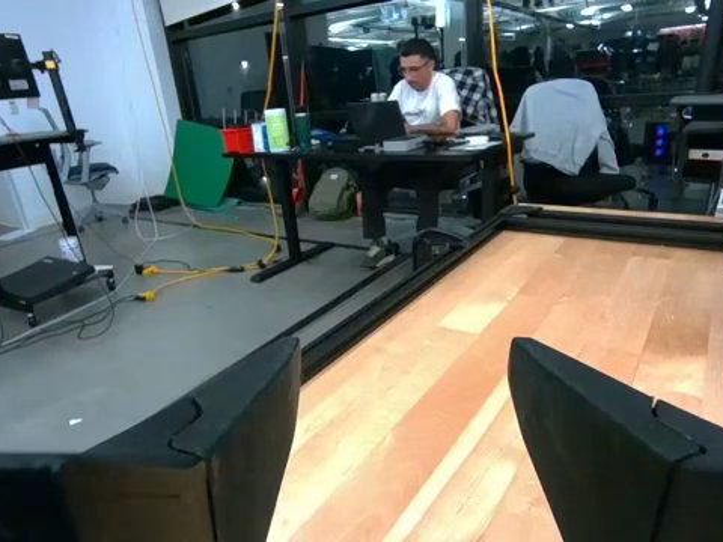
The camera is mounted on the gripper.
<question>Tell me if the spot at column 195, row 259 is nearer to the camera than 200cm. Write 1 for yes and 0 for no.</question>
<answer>0</answer>
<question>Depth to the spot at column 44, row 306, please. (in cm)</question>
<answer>I'd say 310.1cm.</answer>
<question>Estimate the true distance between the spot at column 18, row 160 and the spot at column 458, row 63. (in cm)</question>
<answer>approx 281.3cm</answer>
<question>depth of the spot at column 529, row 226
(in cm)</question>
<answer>The depth is 79.3cm.</answer>
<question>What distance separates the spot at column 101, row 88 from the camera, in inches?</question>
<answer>That's 183.2in.</answer>
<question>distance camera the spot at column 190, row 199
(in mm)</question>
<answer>I'd say 5245mm.</answer>
